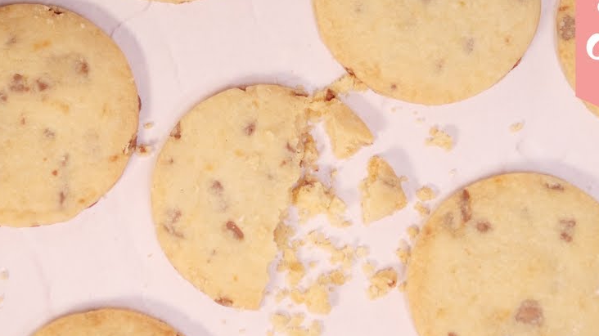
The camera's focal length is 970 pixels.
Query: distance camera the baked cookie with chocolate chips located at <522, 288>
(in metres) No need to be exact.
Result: 0.30
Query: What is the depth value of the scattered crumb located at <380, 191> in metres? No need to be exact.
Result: 0.30
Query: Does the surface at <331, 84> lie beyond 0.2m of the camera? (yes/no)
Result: Yes.
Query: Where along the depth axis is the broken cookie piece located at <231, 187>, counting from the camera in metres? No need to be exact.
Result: 0.30
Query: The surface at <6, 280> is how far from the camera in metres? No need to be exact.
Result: 0.30
